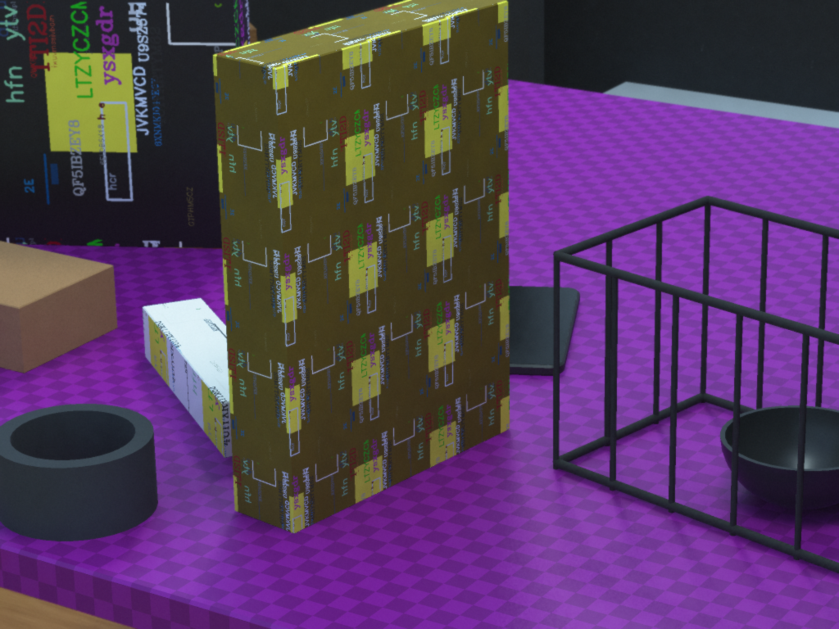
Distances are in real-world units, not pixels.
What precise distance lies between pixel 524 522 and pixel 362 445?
0.361 feet

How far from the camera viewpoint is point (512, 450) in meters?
1.58

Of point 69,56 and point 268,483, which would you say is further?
point 69,56

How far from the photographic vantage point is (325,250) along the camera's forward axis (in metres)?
1.43

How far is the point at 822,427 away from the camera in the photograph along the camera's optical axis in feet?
5.04

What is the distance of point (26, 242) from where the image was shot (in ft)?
6.48

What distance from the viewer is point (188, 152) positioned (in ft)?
6.34

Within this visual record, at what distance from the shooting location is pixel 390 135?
145.3cm

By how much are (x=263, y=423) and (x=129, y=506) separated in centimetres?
9.7

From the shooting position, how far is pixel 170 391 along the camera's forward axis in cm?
168.1

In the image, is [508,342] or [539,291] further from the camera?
[539,291]

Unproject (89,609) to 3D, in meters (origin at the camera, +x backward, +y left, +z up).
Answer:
(-1.436, 0.193, -0.173)

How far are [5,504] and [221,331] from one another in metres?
0.25

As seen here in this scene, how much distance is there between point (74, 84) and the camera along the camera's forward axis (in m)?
1.92

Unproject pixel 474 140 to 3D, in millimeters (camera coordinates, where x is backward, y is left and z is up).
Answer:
(-1514, -34, 108)

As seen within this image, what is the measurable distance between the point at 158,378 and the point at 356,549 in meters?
0.31

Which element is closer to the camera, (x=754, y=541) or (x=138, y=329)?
(x=754, y=541)
